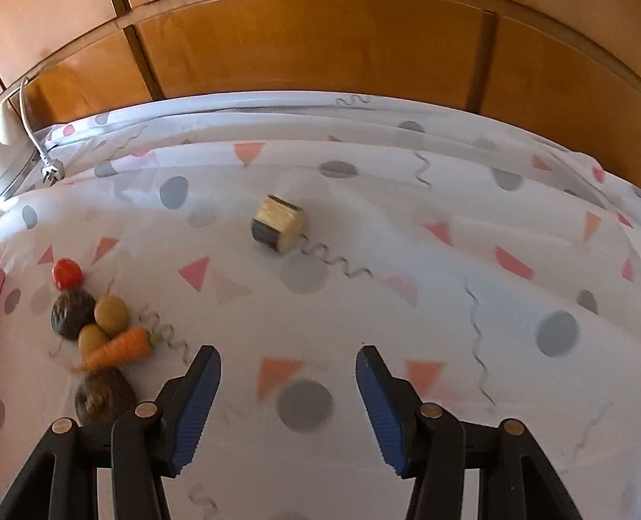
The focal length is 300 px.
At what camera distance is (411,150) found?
20.6 centimetres

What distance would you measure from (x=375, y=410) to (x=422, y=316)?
0.329 feet

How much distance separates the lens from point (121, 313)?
17.0 cm

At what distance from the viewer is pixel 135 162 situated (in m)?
0.23

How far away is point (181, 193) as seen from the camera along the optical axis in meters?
0.23

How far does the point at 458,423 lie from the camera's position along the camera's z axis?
6.9 cm

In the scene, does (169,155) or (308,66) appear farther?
(308,66)

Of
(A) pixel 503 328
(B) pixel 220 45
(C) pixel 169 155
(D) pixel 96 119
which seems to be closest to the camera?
(A) pixel 503 328

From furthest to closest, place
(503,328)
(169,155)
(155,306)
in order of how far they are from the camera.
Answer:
(169,155) → (155,306) → (503,328)

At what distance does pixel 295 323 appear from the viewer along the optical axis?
0.593 feet

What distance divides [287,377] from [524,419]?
0.15m

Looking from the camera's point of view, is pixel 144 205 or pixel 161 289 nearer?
pixel 161 289

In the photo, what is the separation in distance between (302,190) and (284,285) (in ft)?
0.25

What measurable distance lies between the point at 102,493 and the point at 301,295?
0.640 feet

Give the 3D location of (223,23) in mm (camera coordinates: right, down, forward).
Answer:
(-92, -251, 230)

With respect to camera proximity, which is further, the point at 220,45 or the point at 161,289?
the point at 220,45

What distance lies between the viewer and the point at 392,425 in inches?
2.97

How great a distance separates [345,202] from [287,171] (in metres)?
0.05

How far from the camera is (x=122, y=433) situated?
0.06m

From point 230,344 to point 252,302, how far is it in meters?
0.03

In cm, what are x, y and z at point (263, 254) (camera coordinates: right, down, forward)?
(-4.0, -0.4, 20.9)

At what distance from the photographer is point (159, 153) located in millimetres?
230

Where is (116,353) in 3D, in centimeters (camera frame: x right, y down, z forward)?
(-12.6, 5.8, 14.9)
